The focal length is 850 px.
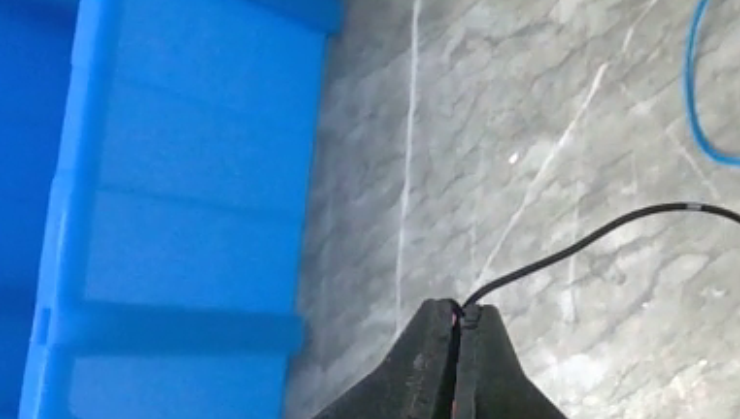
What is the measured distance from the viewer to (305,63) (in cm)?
36.3

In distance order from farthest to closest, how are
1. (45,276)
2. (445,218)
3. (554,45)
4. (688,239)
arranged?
(445,218), (554,45), (45,276), (688,239)

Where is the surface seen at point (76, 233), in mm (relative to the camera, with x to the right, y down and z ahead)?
(-90, 8, 277)

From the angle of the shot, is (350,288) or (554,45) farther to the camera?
(350,288)

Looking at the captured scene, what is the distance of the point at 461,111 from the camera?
321mm

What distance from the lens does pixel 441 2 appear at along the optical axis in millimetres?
335

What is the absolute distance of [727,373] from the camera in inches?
9.51

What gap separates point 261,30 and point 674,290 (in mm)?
189

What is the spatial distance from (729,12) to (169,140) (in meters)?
0.195

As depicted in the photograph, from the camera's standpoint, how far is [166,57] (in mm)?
307

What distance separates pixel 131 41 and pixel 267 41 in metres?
0.064

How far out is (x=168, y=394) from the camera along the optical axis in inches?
12.05

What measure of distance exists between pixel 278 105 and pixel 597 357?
16.5 cm

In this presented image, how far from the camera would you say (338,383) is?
13.47 inches

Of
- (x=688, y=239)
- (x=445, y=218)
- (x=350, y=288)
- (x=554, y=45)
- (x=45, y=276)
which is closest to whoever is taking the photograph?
(x=688, y=239)

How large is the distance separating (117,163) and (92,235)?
0.026m

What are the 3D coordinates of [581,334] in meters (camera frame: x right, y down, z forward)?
(0.071, 0.042, 0.275)

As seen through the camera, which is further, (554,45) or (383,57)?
(383,57)

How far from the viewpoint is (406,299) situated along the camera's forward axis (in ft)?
1.067

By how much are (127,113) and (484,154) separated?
124 mm

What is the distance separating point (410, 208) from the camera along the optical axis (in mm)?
330

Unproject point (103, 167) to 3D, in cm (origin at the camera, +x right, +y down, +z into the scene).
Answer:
(-8.4, -1.3, 28.6)

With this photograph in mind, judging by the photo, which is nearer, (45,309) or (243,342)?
(45,309)
